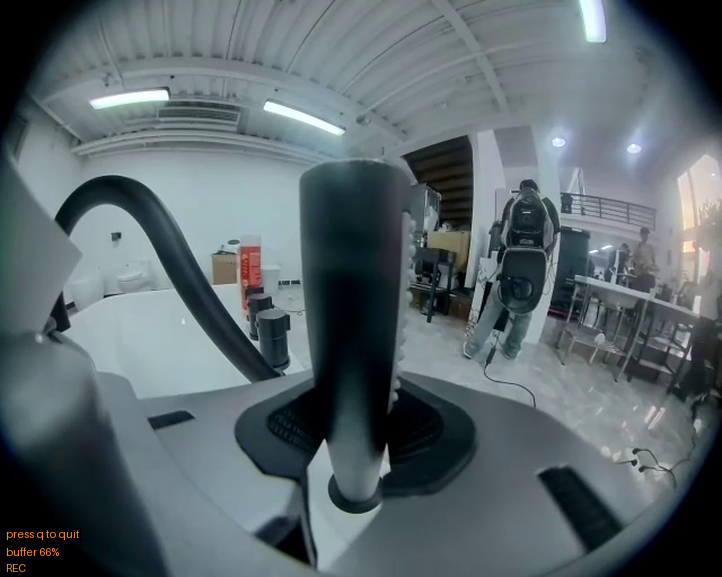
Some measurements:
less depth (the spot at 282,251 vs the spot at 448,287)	spot at 448,287
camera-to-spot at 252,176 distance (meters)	2.51
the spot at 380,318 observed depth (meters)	0.06
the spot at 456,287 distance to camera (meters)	2.40
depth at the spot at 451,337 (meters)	1.57
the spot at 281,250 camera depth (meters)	3.18
